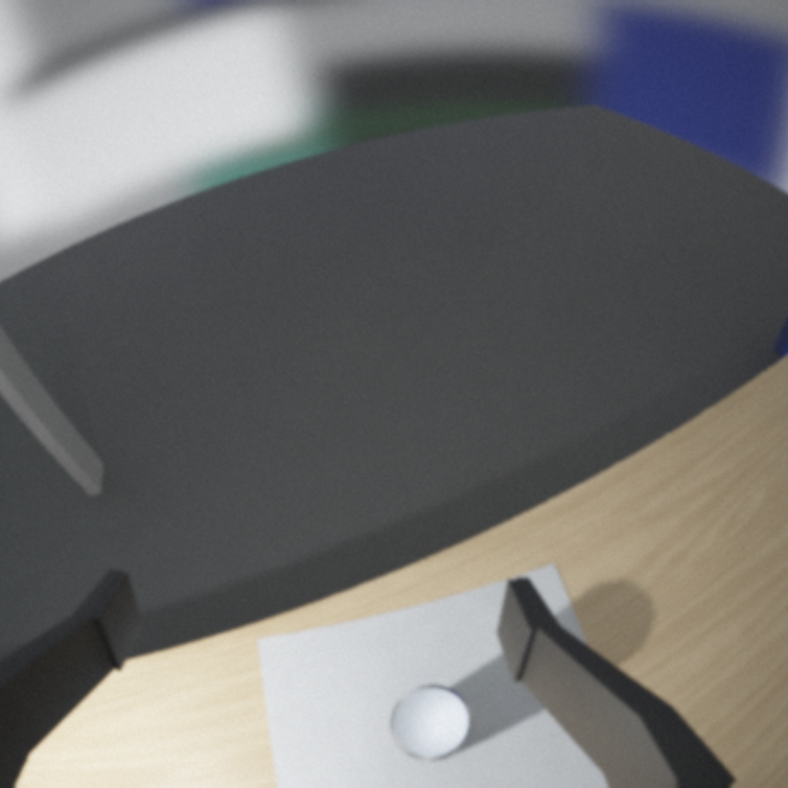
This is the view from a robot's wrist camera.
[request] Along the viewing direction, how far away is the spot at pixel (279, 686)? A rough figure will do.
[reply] approx. 46 cm
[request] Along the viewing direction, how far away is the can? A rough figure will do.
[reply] approx. 32 cm
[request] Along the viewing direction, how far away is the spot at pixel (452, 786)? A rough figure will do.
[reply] approx. 36 cm
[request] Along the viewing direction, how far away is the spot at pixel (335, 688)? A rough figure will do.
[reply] approx. 45 cm
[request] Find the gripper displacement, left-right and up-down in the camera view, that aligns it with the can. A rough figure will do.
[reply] 7 cm to the right, 24 cm down
